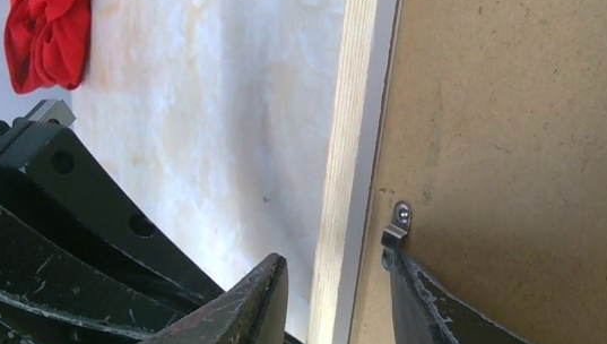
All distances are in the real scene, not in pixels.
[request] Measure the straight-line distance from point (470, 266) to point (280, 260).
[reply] 5.3 cm
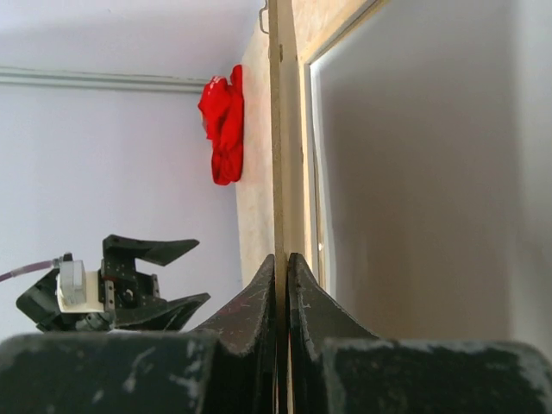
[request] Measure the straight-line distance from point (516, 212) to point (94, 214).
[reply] 89.8 cm
